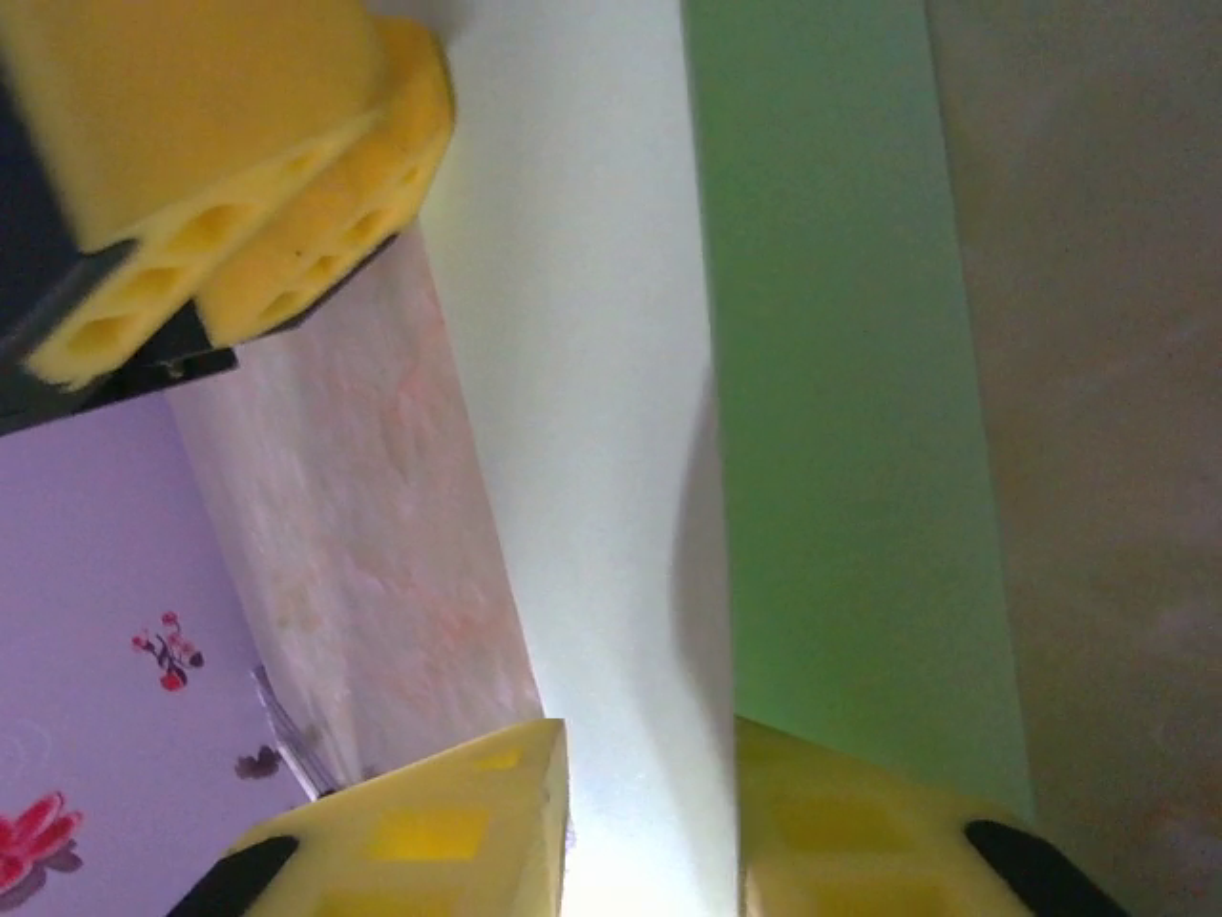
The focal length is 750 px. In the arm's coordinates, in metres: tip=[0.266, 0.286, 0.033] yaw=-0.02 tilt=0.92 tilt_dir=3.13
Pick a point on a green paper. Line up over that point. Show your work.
Green paper: at (871, 631)
Going straight down, the gripper lands at: (721, 694)
Offset right in the image ≈ 0.019 m
Offset up in the image ≈ 0.019 m
Image right, in the arm's axes = (cos(yaw), sin(yaw)) = (cos(-0.02), sin(-0.02)) = (1.000, -0.020)
Image up, in the arm's axes = (-sin(yaw), cos(yaw)) = (0.020, 1.000)
Move = offset right × image right + offset up × image up = 0.019 × (1.000, -0.020) + 0.019 × (0.020, 1.000) = (0.019, 0.019) m
Target = tip + move = (0.266, 0.286) + (0.019, 0.019) = (0.285, 0.305) m
Length of the move = √(0.019² + 0.019²) = 0.027 m
Already lined up (within 0.02 m)? 0.027 ≥ 0.02, so no
